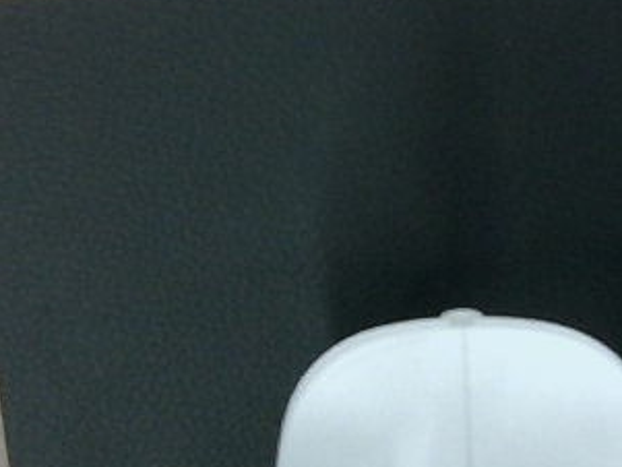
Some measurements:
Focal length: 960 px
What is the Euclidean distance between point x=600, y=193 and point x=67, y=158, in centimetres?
8.8 centimetres
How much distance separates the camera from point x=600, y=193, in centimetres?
15.6 centimetres
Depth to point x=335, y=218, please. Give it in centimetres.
16.0 centimetres
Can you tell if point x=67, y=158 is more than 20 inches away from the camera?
No
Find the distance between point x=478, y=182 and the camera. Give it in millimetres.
157 millimetres
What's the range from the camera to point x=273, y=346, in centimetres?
16.6 centimetres
